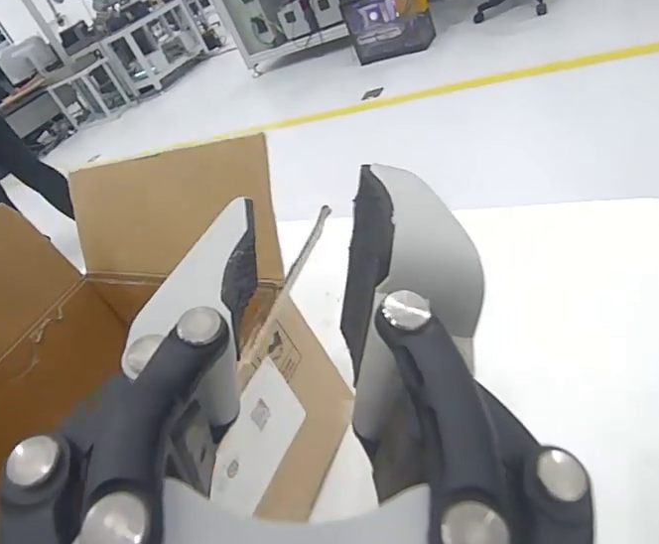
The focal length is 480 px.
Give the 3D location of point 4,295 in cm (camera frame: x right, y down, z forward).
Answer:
(-34.2, 2.7, 48.3)

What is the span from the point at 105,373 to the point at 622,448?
0.521m

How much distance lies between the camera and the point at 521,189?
1555mm

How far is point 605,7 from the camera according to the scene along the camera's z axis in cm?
223.8

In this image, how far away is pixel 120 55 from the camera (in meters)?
4.667

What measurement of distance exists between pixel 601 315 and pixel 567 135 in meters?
1.449

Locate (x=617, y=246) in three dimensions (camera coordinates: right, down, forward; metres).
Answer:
(0.282, -0.023, 0.476)

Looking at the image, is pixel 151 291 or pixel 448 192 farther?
pixel 448 192

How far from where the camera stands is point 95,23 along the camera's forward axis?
446.7 centimetres

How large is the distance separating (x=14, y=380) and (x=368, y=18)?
290.0cm

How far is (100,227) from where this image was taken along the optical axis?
508mm

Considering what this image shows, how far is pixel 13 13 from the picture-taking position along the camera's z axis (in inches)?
197.71

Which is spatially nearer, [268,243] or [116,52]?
[268,243]

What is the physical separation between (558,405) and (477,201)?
128.1 cm

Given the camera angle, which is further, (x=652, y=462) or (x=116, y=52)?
(x=116, y=52)

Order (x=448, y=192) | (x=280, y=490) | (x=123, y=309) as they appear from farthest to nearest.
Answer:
(x=448, y=192) → (x=123, y=309) → (x=280, y=490)

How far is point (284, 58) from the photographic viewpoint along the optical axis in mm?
3820

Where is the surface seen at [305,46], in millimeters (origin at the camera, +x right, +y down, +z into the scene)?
(-208, -1689, 3419)

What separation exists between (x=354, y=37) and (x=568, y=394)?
2.937 meters

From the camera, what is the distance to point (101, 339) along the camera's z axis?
1.843ft

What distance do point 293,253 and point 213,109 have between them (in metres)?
3.188

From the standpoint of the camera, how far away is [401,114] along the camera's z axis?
2.264m

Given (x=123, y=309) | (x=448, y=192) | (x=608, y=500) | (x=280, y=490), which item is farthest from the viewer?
(x=448, y=192)
